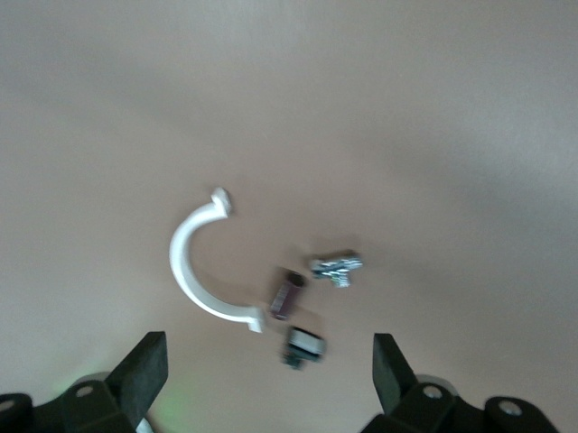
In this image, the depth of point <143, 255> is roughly 48 centimetres.
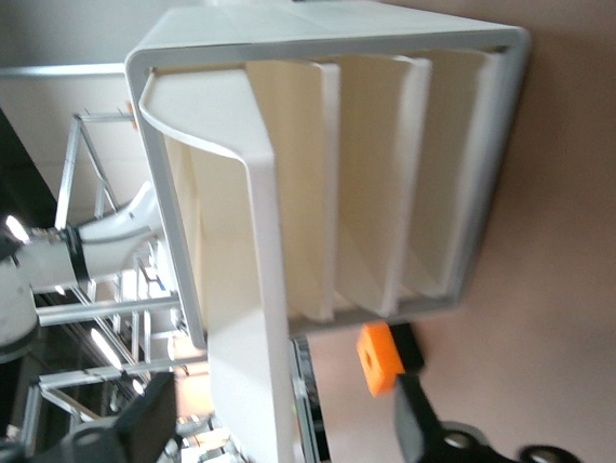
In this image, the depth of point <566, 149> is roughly 30 centimetres.
